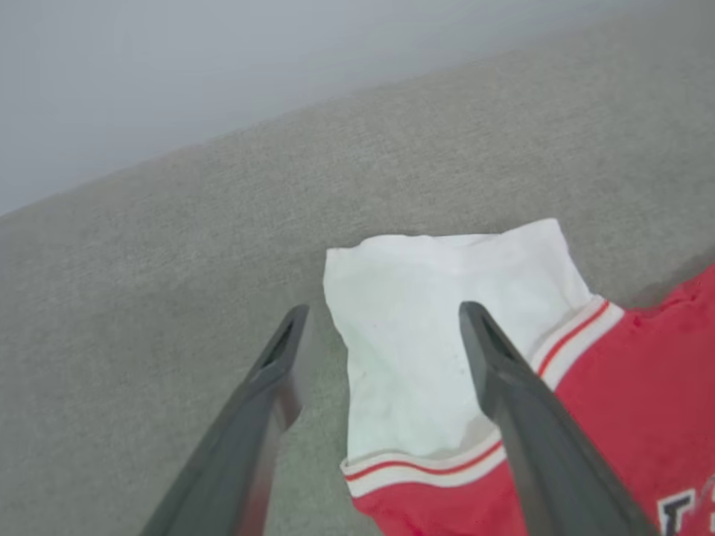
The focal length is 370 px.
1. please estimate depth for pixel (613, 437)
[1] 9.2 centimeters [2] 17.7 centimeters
2
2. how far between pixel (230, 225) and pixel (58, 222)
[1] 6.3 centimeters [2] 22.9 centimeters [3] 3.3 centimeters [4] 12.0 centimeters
4
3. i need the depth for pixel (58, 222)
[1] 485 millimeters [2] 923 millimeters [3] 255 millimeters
3
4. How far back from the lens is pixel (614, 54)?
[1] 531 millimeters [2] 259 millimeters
2
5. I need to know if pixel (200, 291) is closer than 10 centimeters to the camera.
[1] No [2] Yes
1
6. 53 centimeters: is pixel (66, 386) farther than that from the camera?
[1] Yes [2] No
2
